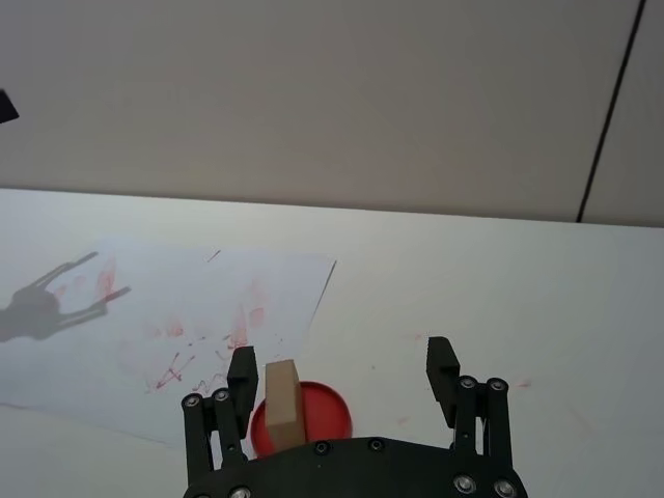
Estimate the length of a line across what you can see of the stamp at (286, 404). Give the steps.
Physical size ~ 2.0 cm
Edge pixels: (266, 407), (300, 403)
Apparent size = sqrt((300 - 266)**2 + (407 - 403)**2) = 34 px
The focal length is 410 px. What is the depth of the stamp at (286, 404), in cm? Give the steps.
Distance = focal length * physical size / apparent size = 410 * 2.0 / 34 = 24.1 cm
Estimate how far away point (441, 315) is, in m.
0.35
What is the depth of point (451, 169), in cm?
43.7
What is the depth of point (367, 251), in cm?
42.6
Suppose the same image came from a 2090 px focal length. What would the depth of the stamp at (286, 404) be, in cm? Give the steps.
Distance = focal length * physical size / apparent size = 2090 * 2.0 / 34 = 122.9 cm
